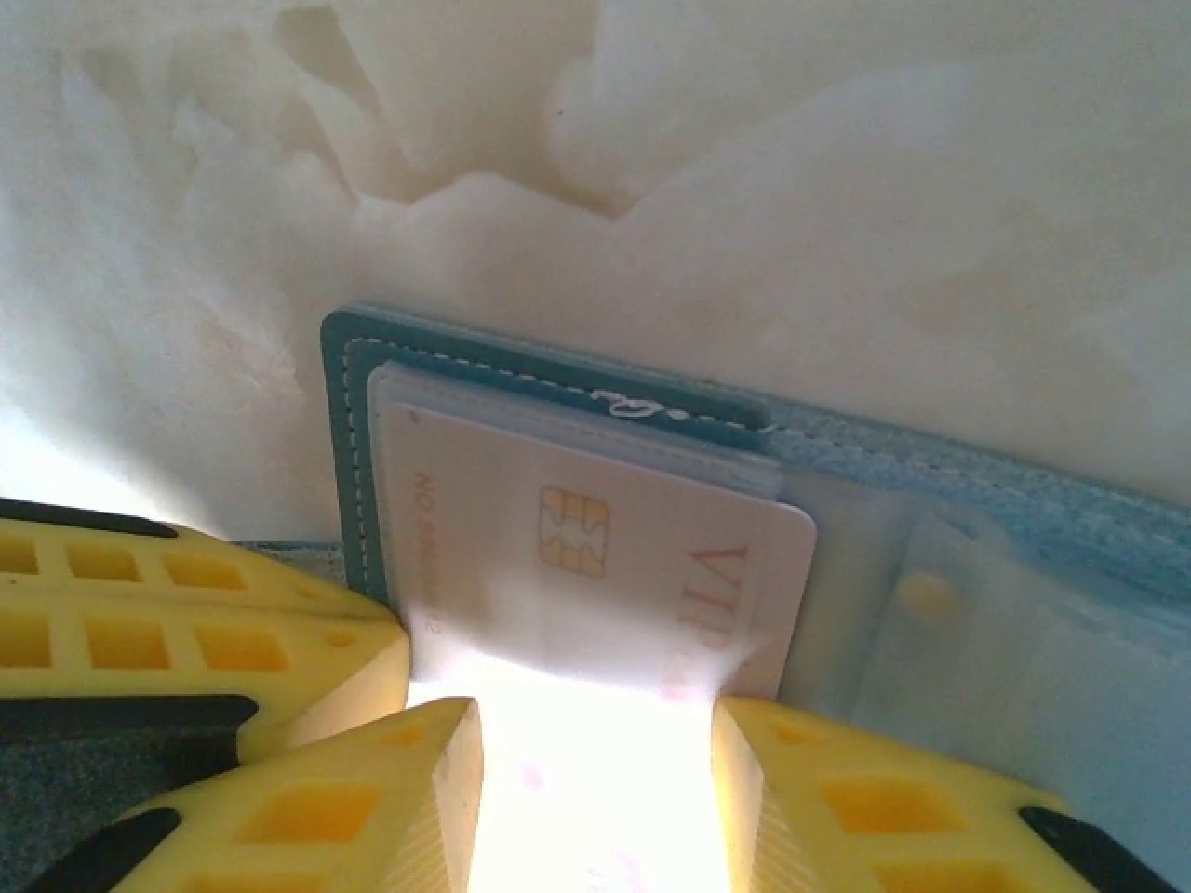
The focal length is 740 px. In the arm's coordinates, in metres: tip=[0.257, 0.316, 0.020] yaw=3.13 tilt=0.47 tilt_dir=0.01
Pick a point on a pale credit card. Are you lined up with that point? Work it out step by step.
Pale credit card: at (577, 540)
Where the gripper would land: (620, 699)
Error right in the picture ≈ -0.006 m
Error up in the picture ≈ 0.024 m
Picture right, in the arm's axes = (cos(yaw), sin(yaw)) = (cos(3.13), sin(3.13)) = (-1.000, 0.012)
Picture up, in the arm's axes = (-sin(yaw), cos(yaw)) = (-0.012, -1.000)
Move = error right × picture right + error up × picture up = -0.006 × (-1.000, 0.012) + 0.024 × (-0.012, -1.000) = (0.006, -0.024) m
Goal = tip + move = (0.257, 0.316) + (0.006, -0.024) = (0.263, 0.292) m
Length of the move = √(0.006² + (-0.024)²) = 0.025 m
Lined up (within 0.02 m)? 0.025 ≥ 0.02, so no
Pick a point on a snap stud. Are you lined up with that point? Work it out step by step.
Snap stud: at (925, 596)
Where the gripper would land: (620, 699)
Error right in the picture ≈ 0.033 m
Error up in the picture ≈ 0.025 m
Picture right, in the arm's axes = (cos(yaw), sin(yaw)) = (cos(3.13), sin(3.13)) = (-1.000, 0.012)
Picture up, in the arm's axes = (-sin(yaw), cos(yaw)) = (-0.012, -1.000)
Move = error right × picture right + error up × picture up = 0.033 × (-1.000, 0.012) + 0.025 × (-0.012, -1.000) = (-0.033, -0.025) m
Goal = tip + move = (0.257, 0.316) + (-0.033, -0.025) = (0.224, 0.291) m
Length of the move = √((-0.033)² + (-0.025)²) = 0.041 m
Lined up (within 0.02 m)? 0.041 ≥ 0.02, so no
